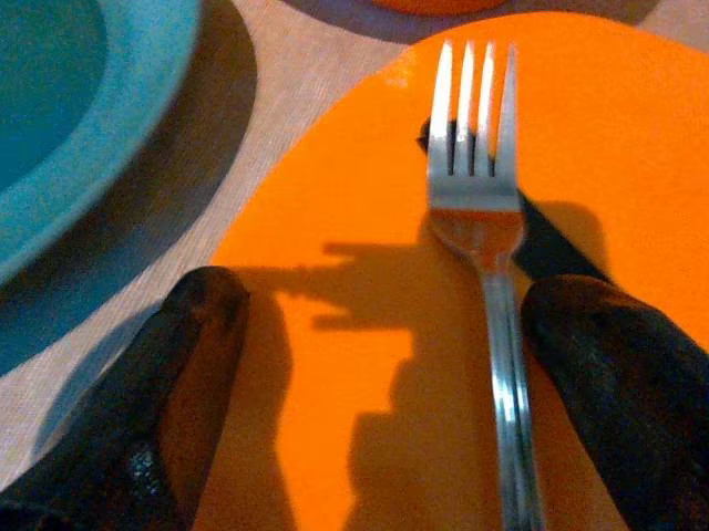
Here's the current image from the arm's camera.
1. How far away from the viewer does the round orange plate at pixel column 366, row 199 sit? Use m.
0.114
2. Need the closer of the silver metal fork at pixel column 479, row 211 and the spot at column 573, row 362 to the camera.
spot at column 573, row 362
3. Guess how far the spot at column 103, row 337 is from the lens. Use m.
0.105
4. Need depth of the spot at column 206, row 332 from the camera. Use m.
0.078
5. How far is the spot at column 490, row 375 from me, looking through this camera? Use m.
0.098
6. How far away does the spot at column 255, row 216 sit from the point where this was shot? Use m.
0.112
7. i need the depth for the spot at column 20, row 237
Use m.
0.094
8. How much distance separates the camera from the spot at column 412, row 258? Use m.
0.109
